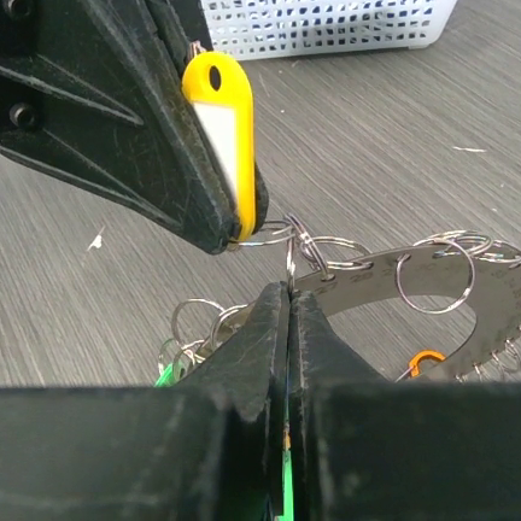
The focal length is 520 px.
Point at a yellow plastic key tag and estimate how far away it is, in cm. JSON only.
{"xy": [215, 81], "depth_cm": 12.5}
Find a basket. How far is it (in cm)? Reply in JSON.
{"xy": [372, 3], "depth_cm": 42.7}
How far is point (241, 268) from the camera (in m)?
0.361
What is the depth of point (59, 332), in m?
0.345
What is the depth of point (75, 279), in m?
0.369
